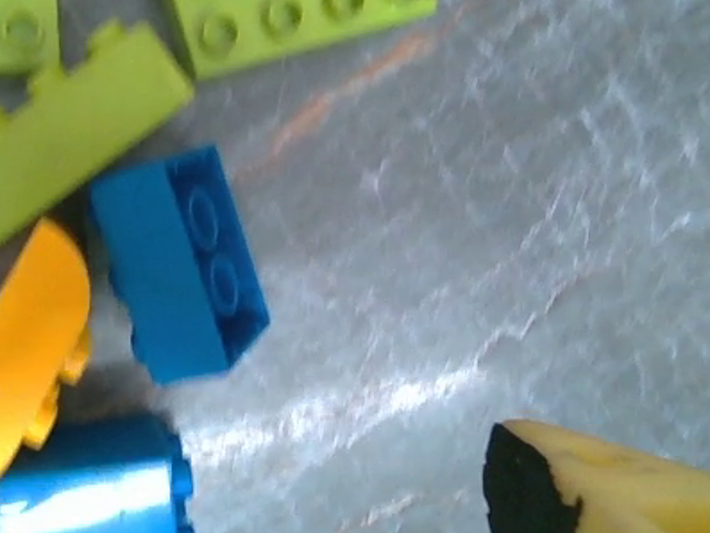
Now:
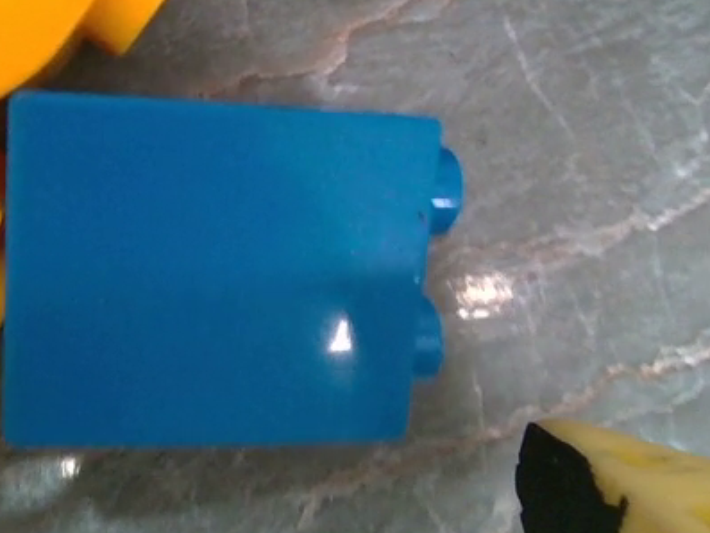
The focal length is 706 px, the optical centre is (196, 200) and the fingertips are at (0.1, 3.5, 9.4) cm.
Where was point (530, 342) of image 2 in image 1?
[292, 517]
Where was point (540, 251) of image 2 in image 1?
[286, 468]
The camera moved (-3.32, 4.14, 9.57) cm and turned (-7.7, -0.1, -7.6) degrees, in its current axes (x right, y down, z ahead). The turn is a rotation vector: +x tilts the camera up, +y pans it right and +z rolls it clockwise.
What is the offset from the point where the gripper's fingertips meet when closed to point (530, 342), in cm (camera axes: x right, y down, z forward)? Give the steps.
Same point in image 1: (292, 517)
Lens distortion: small
Corrected for the turn = (292, 517) rotated by (7.7, 0.1, 7.6) degrees = (254, 418)
Shift in x = 254 - 530 = -276 px
Pixels from centre = 254 - 196 = 58 px
Depth = (focal length * move right - pixels from centre * move ahead) / shift = (706 * (-3.32) - 58 * 9.57) / (-276) = (-2343.92 - 555.06) / (-276) = -2898.98 / (-276) = 10.5 cm
Right of the camera = (x - centre x) * depth / focal length = (530 - 196) * 10.5 / 706 = 5.0 cm
Down from the camera = (y - centre y) * depth / focal length = (342 - 200) * 10.5 / 706 = 2.1 cm
Offset = (right, down, depth) - fingertips = (5.0, 2.1, 10.5) - (0.1, 3.5, 9.4) = (4.9, -1.4, 1.1) cm
If I closed now, would that point be between the fingertips? no
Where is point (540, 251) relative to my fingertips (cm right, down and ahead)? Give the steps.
Same point in image 1: (286, 468)
Lens distortion: small
Corrected for the turn = (286, 468) rotated by (7.7, 0.1, 7.6) degrees = (255, 373)
Shift in x = 255 - 540 = -285 px
Pixels from centre = 255 - 196 = 59 px
Depth = (focal length * move right - pixels from centre * move ahead) / shift = (706 * (-3.32) - 59 * 9.57) / (-285) = (-2343.92 - 564.63) / (-285) = -2908.55 / (-285) = 10.2 cm
Right of the camera = (x - centre x) * depth / focal length = (540 - 196) * 10.2 / 706 = 5.0 cm
Down from the camera = (y - centre y) * depth / focal length = (251 - 200) * 10.2 / 706 = 0.7 cm
Offset = (right, down, depth) - fingertips = (5.0, 0.7, 10.2) - (0.1, 3.5, 9.4) = (4.9, -2.8, 0.8) cm
If I closed now, would that point be between the fingertips? no
